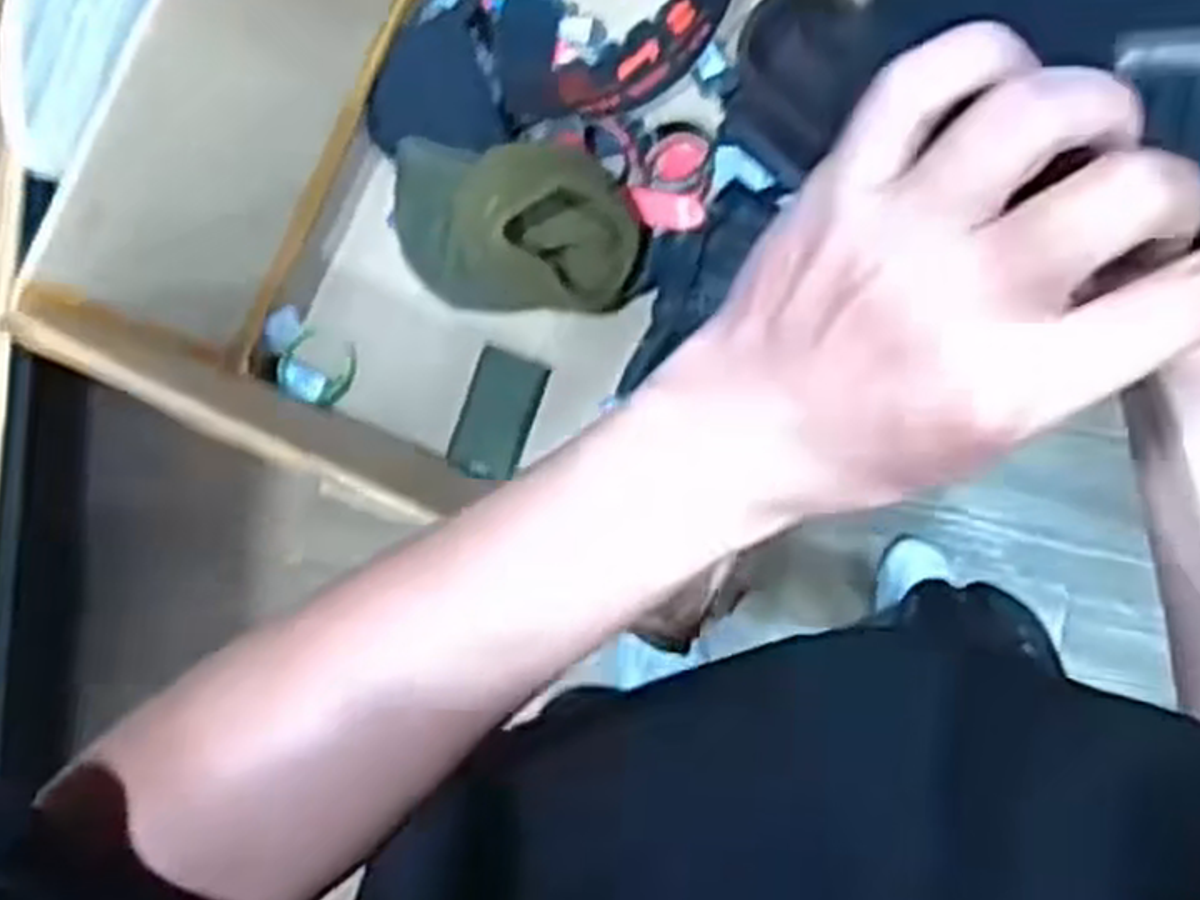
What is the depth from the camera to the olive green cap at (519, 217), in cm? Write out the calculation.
Edge pixels: (391, 223), (642, 225)
Real size across the view: about 21.3 cm
Apparent size = sqrt((642 - 391)^2 + (225 - 223)^2) = 251 px
Focal length: about 1240 px
Depth = focal length * real size / apparent size = 1240 * 21.3 / 251 = 105.2 cm
